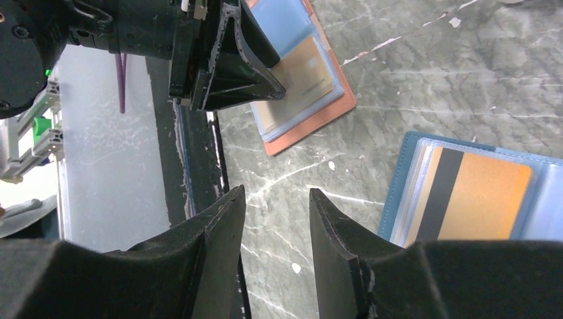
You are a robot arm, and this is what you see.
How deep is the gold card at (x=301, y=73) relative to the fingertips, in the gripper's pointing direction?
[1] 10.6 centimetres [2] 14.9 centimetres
[2]

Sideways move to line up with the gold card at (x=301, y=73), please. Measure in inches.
right by 0.7 inches

